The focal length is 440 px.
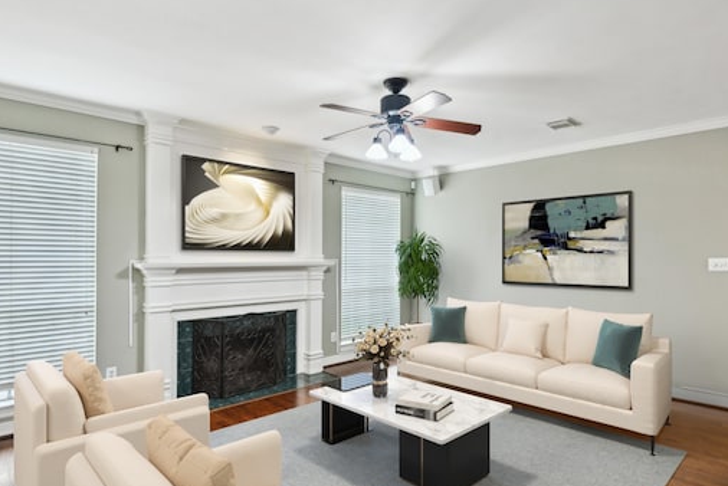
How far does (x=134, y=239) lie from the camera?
402 centimetres

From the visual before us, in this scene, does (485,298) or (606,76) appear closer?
(606,76)

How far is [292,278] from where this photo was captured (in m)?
5.05

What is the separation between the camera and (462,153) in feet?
18.0

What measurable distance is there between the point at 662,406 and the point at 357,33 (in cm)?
335

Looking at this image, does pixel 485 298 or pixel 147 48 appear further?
pixel 485 298

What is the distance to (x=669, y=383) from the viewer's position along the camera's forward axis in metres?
3.44

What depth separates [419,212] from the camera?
671 centimetres

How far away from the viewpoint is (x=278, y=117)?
13.4ft

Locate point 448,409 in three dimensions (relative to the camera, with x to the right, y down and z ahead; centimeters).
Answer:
(54, 107, 283)

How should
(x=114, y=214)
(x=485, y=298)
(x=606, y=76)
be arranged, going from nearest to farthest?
1. (x=606, y=76)
2. (x=114, y=214)
3. (x=485, y=298)

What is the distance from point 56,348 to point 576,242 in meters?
5.19

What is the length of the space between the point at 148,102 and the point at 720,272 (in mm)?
5324

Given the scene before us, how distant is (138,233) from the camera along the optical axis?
4.05 meters

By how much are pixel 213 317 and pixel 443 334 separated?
2.39 metres

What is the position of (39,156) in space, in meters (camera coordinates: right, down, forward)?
(-2.60, -0.70, 3.57)

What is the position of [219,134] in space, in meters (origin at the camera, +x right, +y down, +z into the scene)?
(-1.46, -1.10, 4.50)

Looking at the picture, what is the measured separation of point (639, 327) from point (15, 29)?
467cm

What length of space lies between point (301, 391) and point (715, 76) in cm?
445

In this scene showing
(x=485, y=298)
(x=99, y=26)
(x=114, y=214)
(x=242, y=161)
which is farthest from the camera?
(x=485, y=298)

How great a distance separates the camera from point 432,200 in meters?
6.52

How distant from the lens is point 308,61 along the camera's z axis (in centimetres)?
293

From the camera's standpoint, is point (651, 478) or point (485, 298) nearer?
point (651, 478)
